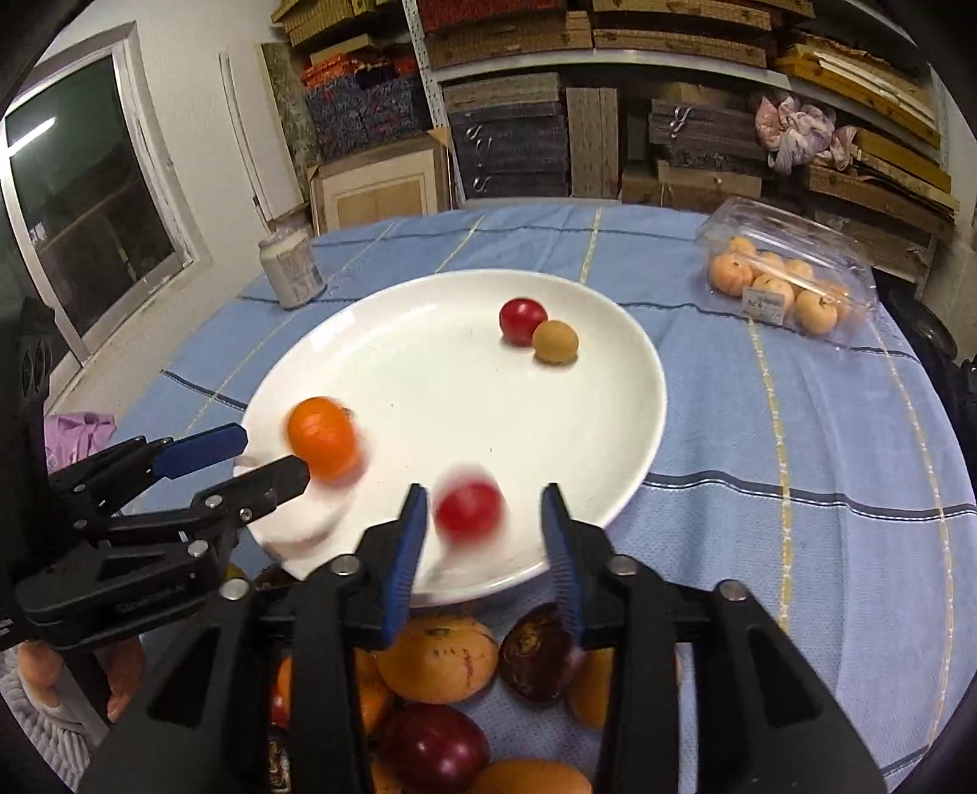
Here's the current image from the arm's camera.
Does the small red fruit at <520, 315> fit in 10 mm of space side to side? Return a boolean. False
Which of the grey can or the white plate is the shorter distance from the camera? The white plate.
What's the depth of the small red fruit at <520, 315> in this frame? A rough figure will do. 244 mm.
